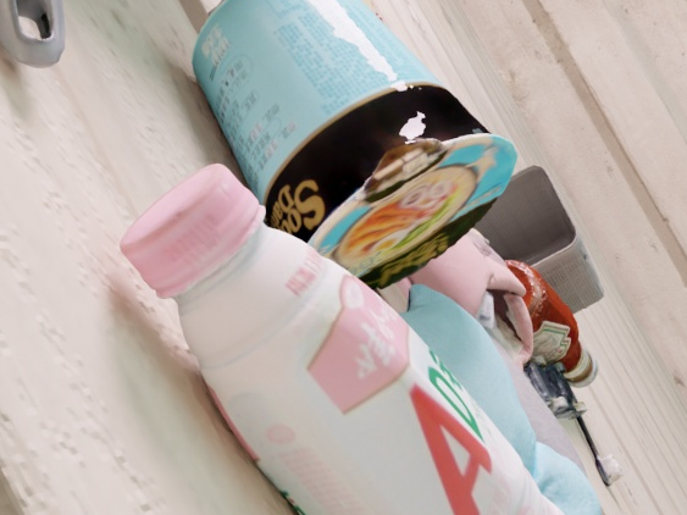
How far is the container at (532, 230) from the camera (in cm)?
94.5
